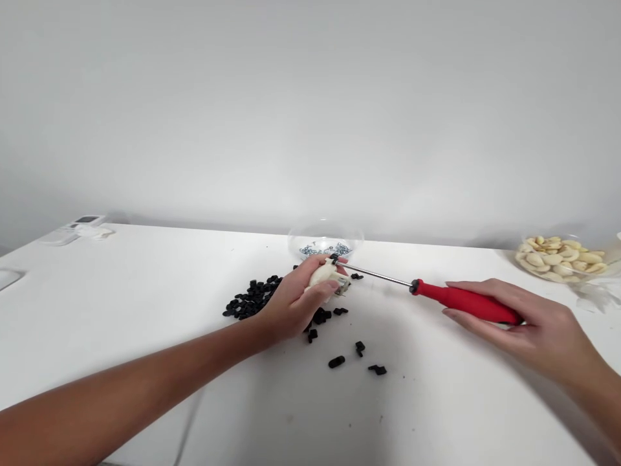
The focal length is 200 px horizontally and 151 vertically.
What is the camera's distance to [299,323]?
0.756 feet

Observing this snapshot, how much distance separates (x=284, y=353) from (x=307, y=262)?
157 mm

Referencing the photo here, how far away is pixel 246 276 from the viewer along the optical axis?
0.369m

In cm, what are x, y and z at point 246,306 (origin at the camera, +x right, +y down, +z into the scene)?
(-9.7, 15.0, 32.2)

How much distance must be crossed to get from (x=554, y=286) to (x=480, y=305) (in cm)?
25.6

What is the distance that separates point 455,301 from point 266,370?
0.248 metres

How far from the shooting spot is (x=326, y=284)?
9.29 inches

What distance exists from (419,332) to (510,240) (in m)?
0.432

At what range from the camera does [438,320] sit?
288mm

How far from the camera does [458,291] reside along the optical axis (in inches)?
8.64

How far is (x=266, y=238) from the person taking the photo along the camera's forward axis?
1.521ft

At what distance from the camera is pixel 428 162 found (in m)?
0.468

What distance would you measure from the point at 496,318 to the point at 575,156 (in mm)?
554

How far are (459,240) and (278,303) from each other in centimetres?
48.6

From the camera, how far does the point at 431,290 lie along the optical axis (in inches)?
8.98

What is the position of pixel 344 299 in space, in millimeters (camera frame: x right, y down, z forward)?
(55, 141, 323)

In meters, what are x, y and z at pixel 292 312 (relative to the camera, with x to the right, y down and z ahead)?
(-0.018, 0.115, 0.225)

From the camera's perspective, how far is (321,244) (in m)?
0.428
